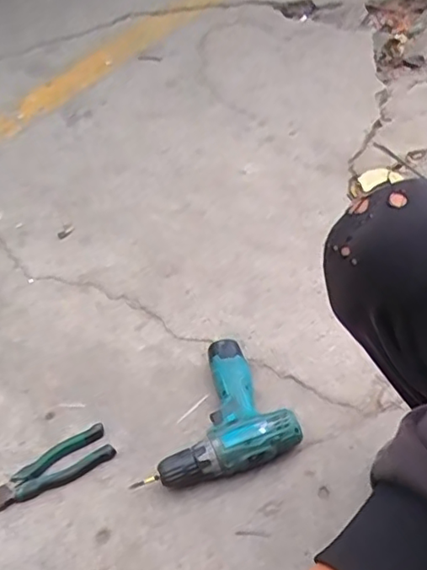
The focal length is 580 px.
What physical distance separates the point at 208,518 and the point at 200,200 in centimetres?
65.0

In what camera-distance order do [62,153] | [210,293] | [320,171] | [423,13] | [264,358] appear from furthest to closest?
[423,13], [62,153], [320,171], [210,293], [264,358]

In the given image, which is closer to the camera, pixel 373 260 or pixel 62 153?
pixel 373 260

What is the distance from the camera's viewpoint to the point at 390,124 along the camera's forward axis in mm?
1312

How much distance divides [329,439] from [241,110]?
2.862 ft

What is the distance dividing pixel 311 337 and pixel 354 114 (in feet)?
2.19

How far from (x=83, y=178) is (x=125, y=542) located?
2.541 feet

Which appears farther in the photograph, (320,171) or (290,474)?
(320,171)

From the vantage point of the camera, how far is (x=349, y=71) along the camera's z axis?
1514 mm

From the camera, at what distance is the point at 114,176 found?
1238mm

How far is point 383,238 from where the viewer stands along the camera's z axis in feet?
1.30

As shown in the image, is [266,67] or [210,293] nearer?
[210,293]

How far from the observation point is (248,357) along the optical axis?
0.85 m

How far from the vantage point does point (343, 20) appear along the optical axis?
1.78m

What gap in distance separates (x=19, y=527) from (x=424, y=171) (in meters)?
0.96

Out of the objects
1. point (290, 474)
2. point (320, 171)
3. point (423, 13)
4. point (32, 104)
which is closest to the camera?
point (290, 474)

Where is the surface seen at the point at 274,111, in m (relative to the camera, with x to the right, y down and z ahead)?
(0.140, -0.399, 1.369)

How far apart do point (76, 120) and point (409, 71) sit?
2.929 feet

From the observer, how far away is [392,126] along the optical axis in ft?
4.28

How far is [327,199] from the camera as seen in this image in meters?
1.10

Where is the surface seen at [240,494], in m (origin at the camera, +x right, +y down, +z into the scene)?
(0.033, 0.259, 0.712)

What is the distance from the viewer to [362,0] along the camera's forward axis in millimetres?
1855

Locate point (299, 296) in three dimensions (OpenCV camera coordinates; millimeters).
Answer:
(138, 19, 941)
